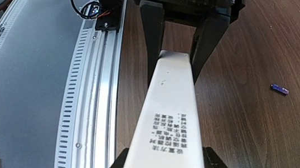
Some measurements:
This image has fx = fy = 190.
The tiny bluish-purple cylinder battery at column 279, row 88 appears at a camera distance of 35.5 centimeters.
